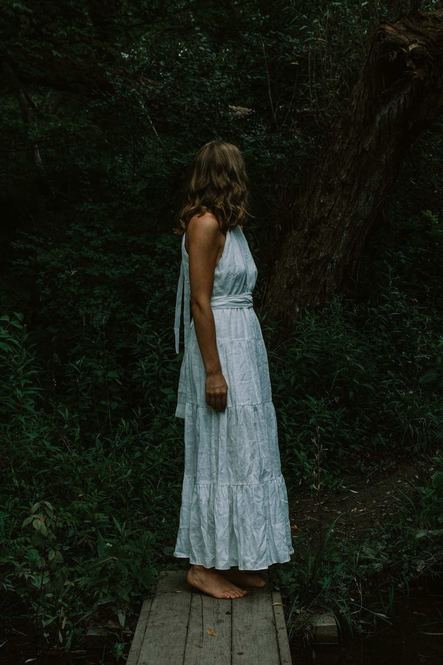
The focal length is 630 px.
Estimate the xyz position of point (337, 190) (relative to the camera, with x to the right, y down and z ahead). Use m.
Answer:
(1.10, -1.34, 5.93)

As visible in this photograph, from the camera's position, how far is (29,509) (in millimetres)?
3609

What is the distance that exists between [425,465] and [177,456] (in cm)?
188

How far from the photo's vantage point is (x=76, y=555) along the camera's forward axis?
11.6ft

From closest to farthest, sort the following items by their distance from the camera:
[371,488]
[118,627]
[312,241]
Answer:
1. [118,627]
2. [371,488]
3. [312,241]

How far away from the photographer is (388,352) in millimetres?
5809

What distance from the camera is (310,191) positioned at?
20.0 feet

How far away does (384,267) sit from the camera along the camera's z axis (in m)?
6.77

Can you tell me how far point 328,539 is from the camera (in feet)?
12.2

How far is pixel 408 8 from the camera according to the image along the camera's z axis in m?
6.84

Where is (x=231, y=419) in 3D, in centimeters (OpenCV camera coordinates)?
(5, 42, 300)

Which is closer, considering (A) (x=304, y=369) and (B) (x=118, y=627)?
(B) (x=118, y=627)

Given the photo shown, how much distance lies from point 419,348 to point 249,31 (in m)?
4.55

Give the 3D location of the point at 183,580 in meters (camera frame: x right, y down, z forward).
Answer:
(-0.20, 1.31, 3.31)

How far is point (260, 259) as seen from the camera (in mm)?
6504

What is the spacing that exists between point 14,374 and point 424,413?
3.22m

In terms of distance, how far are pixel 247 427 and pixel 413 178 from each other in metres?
5.74

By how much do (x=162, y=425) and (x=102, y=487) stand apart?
1143mm

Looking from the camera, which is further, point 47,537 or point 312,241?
point 312,241

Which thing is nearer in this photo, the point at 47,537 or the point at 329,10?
the point at 47,537

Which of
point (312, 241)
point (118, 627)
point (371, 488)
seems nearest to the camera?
point (118, 627)

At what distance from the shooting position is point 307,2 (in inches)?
295

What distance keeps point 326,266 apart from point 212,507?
3471 millimetres
